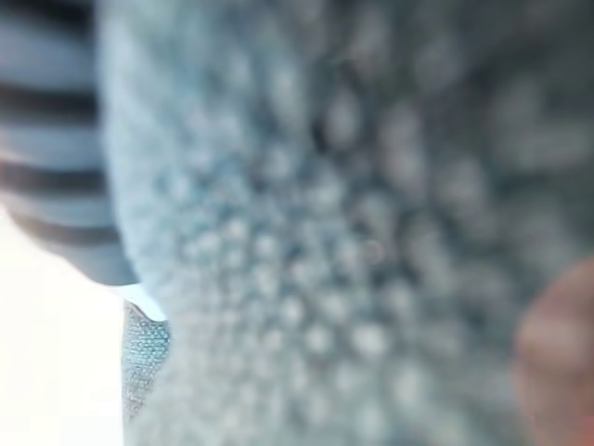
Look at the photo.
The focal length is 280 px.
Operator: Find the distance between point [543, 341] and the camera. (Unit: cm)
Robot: 3.1 centimeters.
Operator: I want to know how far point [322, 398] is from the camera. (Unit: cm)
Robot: 4.1 centimeters.
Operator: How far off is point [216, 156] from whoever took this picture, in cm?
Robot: 4.9 centimeters.
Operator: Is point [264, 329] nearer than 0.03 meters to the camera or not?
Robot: No.
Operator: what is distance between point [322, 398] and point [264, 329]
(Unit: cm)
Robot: 1.4 centimeters.
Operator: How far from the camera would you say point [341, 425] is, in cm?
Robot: 3.8 centimeters.
